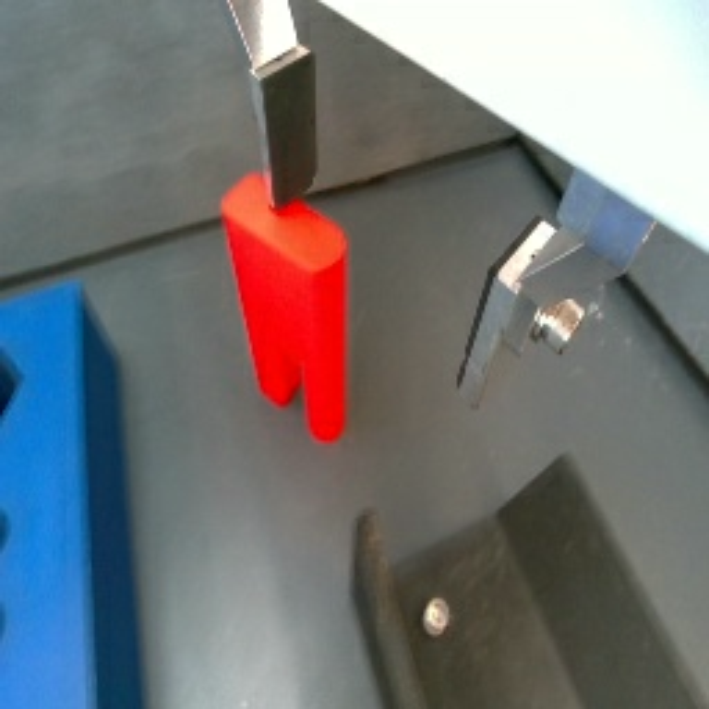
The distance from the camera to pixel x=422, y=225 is 0.316 meters.
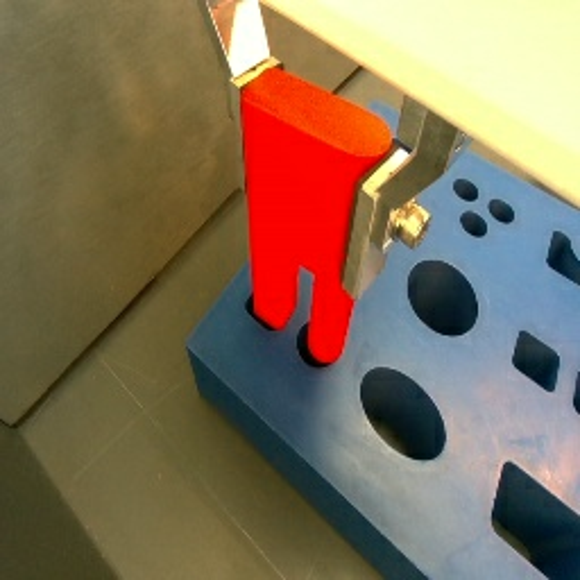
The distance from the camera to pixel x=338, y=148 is 0.107 meters.
